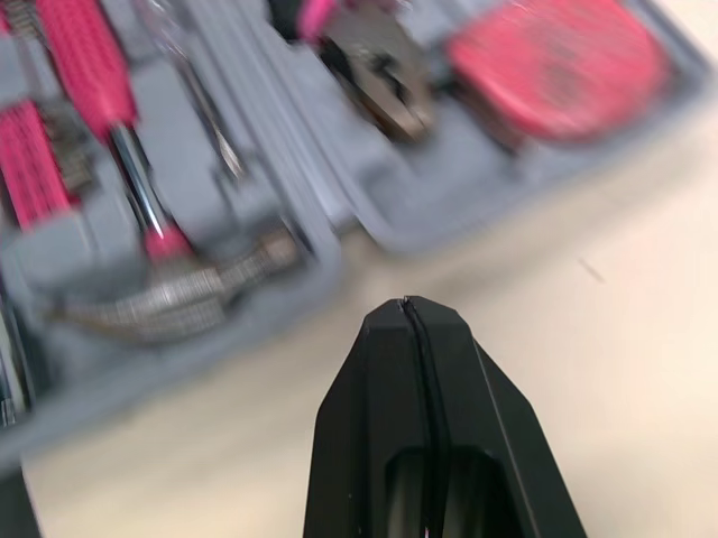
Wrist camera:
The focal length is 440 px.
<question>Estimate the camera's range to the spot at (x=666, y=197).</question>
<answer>14.2 centimetres</answer>
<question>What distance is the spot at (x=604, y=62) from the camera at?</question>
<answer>13.6 centimetres</answer>
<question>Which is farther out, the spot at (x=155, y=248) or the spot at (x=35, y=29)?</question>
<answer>the spot at (x=35, y=29)</answer>
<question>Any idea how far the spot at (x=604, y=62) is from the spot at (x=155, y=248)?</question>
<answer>15.0 centimetres</answer>
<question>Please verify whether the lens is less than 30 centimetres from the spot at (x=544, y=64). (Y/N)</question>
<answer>Y</answer>
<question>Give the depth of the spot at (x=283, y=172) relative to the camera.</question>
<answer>13.3 centimetres</answer>
